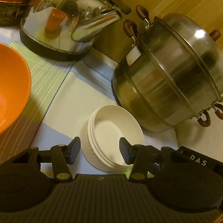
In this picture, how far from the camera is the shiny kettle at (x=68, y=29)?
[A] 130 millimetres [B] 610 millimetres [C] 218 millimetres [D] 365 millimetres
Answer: C
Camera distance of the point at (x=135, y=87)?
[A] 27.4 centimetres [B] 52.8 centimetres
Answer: A
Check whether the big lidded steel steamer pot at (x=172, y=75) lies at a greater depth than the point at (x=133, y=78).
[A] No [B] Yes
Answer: A
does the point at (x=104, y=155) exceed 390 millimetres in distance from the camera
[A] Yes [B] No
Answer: B
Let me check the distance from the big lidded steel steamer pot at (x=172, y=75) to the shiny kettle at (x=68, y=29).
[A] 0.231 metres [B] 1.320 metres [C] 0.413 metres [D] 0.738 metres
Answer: A
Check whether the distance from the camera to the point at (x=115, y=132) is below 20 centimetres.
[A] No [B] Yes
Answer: A
